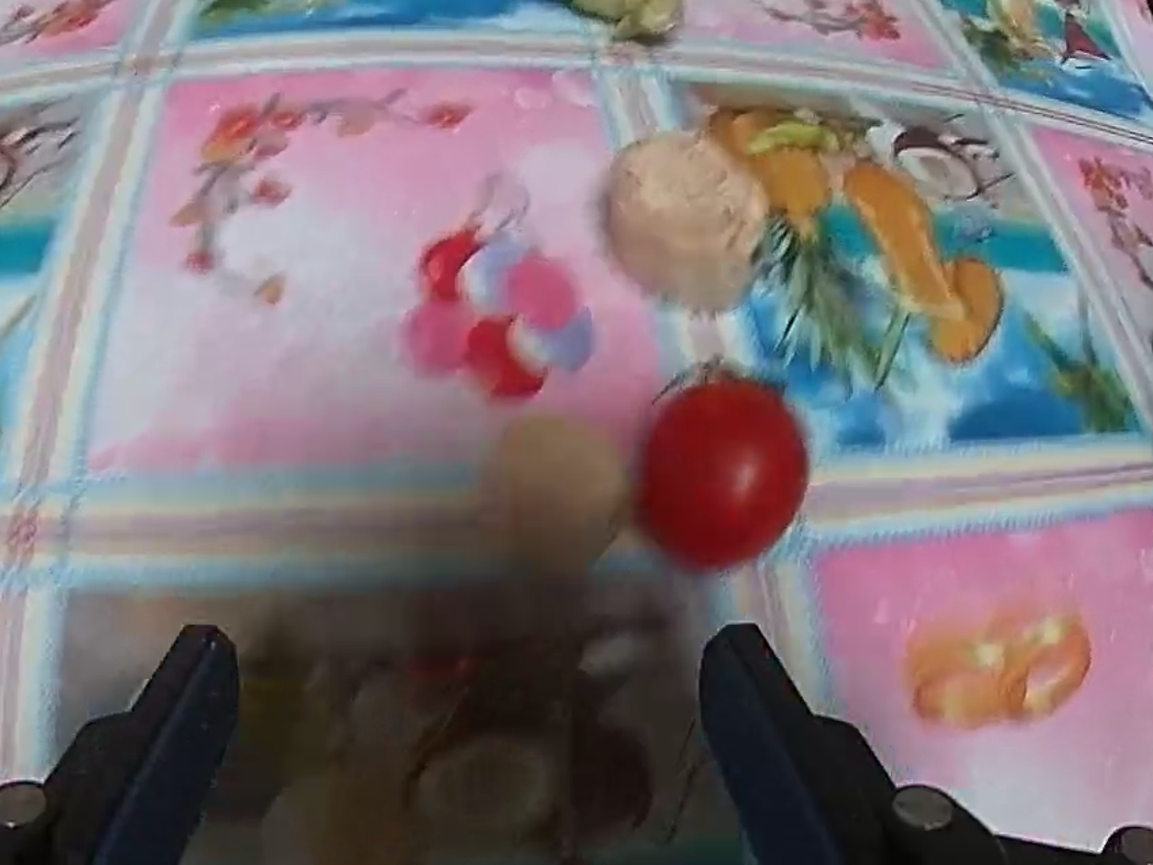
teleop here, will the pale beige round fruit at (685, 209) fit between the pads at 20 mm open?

No

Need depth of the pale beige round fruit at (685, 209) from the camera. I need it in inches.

6.4 in from the camera.

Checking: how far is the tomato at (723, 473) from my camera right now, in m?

It's about 0.134 m away.

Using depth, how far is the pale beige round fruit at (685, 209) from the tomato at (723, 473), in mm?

I get 59 mm.

